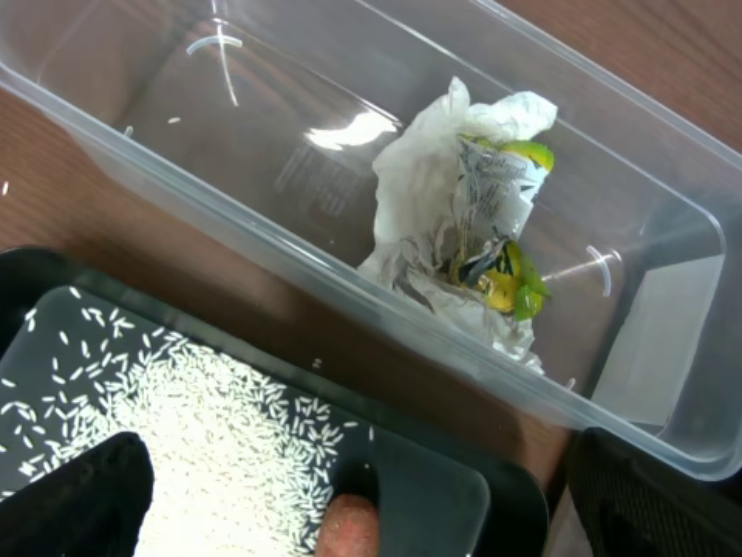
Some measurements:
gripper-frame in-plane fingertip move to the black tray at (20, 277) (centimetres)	15.0 to the left, then 2.5 down
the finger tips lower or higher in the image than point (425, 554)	higher
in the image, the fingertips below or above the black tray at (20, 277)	below
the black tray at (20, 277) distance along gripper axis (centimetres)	13.0
